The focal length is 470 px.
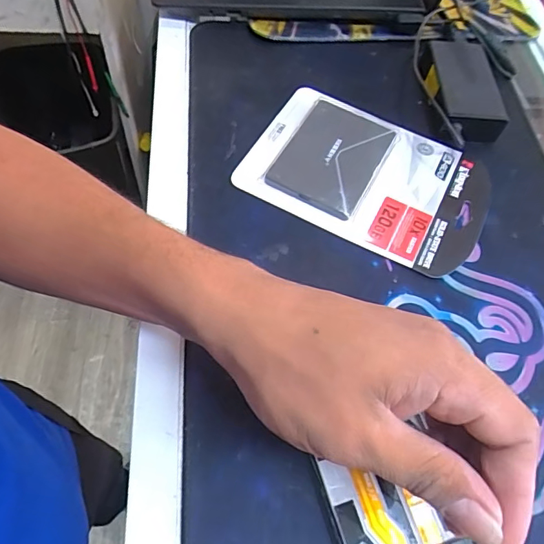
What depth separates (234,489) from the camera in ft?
0.815

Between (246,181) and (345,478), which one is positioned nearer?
(345,478)

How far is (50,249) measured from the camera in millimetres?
254

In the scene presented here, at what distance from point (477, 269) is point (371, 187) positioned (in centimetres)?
9.6

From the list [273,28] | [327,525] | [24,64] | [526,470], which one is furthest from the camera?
[24,64]

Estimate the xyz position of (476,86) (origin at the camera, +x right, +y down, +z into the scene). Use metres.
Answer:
(0.171, -0.155, 0.391)

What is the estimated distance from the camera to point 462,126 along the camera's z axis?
1.227ft

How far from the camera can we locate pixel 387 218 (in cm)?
34.3

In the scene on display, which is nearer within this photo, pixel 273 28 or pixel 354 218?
pixel 354 218

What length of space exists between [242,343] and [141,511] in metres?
0.132

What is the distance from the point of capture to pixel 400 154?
14.89 inches

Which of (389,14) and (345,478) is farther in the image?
(389,14)

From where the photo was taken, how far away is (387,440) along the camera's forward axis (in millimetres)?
174

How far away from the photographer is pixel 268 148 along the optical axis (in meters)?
0.370

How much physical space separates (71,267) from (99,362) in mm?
1211

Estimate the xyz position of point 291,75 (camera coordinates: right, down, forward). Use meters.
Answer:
(0.017, -0.173, 0.413)

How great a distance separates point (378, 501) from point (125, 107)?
118.5 cm

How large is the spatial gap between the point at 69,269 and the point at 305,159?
191mm

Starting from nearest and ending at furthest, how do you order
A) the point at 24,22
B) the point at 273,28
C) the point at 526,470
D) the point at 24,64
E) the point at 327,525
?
the point at 526,470
the point at 327,525
the point at 273,28
the point at 24,22
the point at 24,64

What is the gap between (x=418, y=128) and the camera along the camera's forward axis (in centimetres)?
39.3

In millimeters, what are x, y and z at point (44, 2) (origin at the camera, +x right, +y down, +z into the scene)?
(-459, -544, 944)

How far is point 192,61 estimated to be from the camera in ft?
1.341

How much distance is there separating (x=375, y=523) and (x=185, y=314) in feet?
0.485
